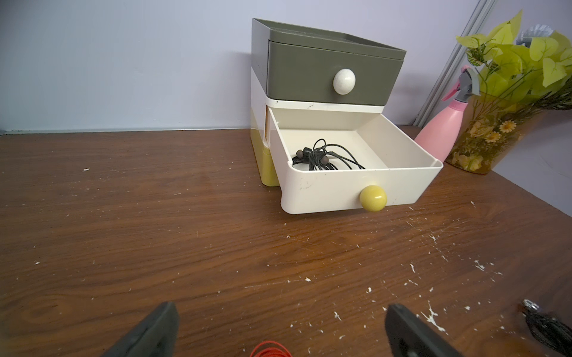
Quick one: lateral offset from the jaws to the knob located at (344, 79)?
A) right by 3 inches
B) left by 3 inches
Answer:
A
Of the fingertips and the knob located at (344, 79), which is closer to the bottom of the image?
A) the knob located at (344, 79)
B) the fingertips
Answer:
B
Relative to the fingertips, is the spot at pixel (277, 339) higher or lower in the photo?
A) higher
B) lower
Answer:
B
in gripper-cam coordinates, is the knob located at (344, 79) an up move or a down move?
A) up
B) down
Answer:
A
